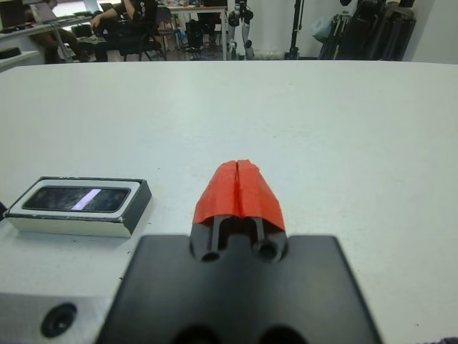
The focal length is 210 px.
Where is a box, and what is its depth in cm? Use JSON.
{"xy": [75, 207], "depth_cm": 16.9}
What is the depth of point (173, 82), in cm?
47.3
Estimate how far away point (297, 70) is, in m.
0.509
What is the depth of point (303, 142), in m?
0.264
